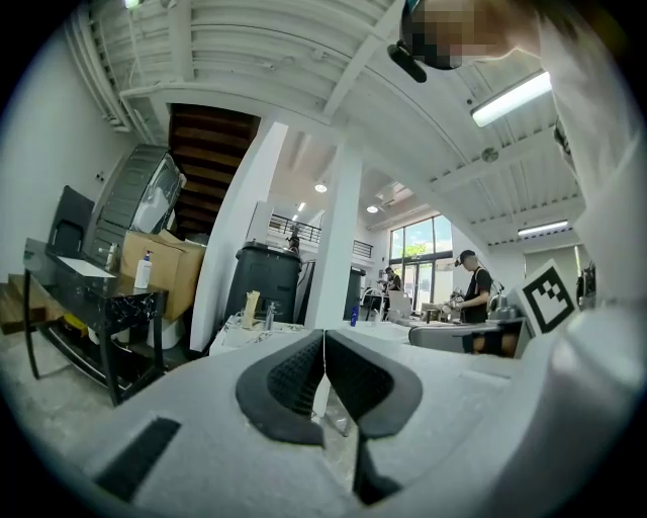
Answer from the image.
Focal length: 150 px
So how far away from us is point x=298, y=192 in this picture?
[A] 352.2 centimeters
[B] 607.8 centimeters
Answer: B
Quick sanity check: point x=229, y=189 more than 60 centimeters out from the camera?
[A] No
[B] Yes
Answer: B
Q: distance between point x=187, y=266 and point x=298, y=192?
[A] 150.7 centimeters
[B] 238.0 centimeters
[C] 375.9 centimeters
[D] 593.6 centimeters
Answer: D
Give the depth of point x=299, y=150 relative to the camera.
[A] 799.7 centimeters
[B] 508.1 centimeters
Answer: B
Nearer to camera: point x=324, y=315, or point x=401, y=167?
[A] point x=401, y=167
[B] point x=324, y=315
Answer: B
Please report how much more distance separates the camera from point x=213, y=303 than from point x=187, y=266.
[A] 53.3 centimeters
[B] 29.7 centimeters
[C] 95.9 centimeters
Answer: B
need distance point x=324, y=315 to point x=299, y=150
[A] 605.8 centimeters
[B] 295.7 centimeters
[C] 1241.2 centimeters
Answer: A
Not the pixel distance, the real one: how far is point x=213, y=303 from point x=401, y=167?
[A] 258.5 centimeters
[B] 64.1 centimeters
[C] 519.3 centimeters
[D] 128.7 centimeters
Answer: A
